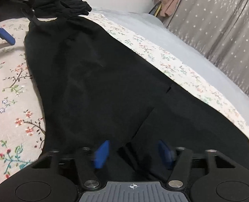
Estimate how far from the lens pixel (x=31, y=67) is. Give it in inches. 7.0 in
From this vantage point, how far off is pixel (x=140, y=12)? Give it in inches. 75.4 in
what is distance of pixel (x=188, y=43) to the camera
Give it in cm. 188.7 cm
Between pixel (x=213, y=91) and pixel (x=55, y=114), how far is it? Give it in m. 0.465 m
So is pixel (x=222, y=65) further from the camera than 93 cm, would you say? Yep
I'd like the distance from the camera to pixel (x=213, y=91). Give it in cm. 41.4 cm
